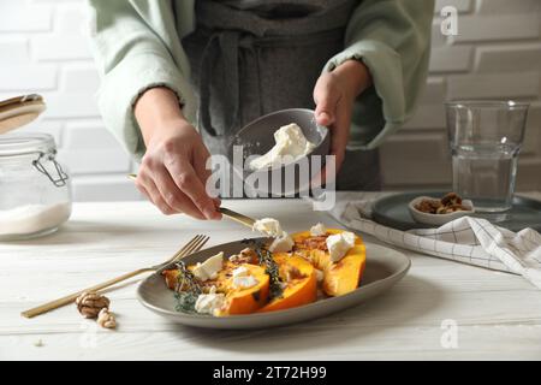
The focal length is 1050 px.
greater camera distance (the drinking glass, the gray ceramic plate at (368, 289))	The drinking glass.
true width of the drinking glass	83 mm.
the small white bowl compared to the roasted pumpkin slice at (331, 270), nearer	The roasted pumpkin slice.
the gray ceramic plate at (368, 289) long side	247 mm.
